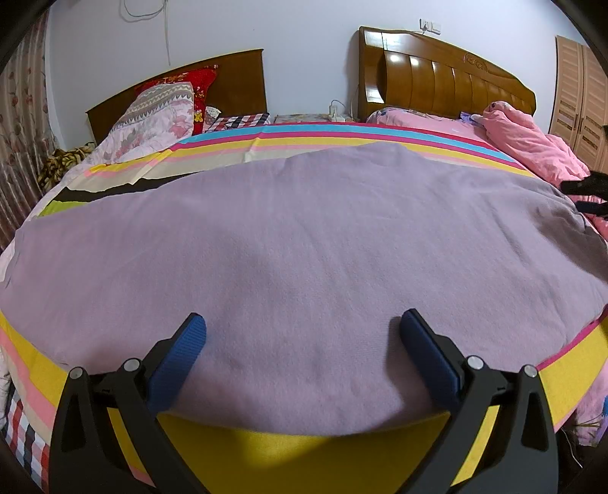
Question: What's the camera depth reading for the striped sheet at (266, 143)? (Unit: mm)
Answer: 348

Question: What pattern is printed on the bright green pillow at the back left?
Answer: The pillows at the back left aren't bright green; one is red and another is whitish with a pink pattern.

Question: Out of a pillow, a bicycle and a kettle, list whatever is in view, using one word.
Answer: Pillow

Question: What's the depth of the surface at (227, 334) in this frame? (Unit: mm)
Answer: 109

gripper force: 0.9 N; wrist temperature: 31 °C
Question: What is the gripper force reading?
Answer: The gripper force reading is 0.9 N.

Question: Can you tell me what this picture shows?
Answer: A gripper is held over a light purple cloth spread on a colorful striped sheet, with two brown headboards against a pale wall behind it.

